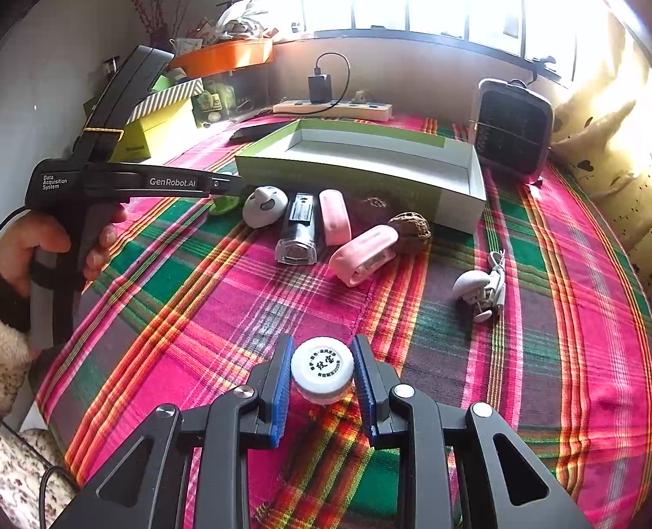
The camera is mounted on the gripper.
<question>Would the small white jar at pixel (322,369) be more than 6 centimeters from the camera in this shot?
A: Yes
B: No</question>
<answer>A</answer>
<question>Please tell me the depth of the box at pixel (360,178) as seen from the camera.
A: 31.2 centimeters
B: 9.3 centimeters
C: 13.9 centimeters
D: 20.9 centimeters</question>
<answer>D</answer>
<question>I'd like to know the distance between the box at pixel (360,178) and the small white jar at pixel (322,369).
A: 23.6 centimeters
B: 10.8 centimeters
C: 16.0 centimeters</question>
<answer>C</answer>
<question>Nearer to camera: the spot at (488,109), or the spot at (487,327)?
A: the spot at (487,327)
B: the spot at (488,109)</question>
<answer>A</answer>
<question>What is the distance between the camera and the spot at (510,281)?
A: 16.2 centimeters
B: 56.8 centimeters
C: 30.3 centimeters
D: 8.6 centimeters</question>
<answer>A</answer>
